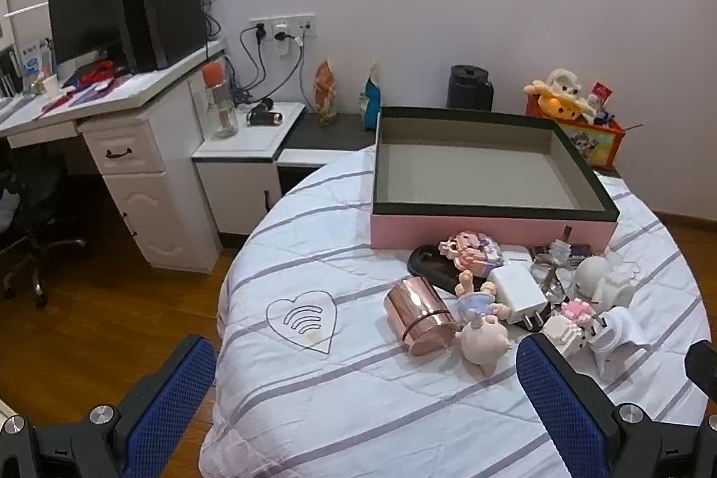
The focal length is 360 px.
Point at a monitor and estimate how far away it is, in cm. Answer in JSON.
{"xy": [94, 26], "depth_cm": 98.5}
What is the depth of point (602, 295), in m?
0.289
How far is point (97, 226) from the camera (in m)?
1.516
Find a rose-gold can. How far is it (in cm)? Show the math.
Position in the image: (422, 322)
Endpoints: (395, 333), (442, 300)
Apparent size = √((442 − 395)² + (333 − 300)²) = 57 px
Actual size ≈ 4.6 cm
Depth = focal length × actual size / apparent size = 360 × 4.6 / 57 = 29.1 cm
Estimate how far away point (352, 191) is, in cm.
45.9
